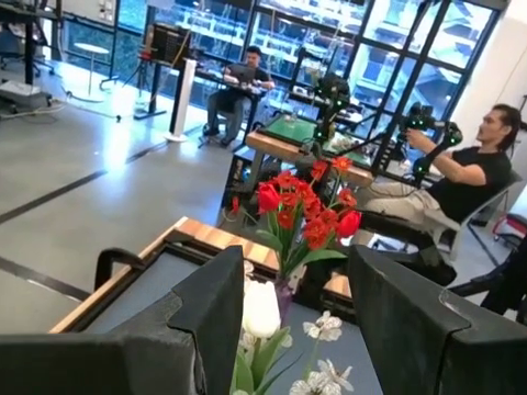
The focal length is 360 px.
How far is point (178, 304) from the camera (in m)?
0.069
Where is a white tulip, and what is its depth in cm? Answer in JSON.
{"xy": [261, 311], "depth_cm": 30.5}
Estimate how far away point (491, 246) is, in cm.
415.2
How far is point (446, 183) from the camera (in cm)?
224.3
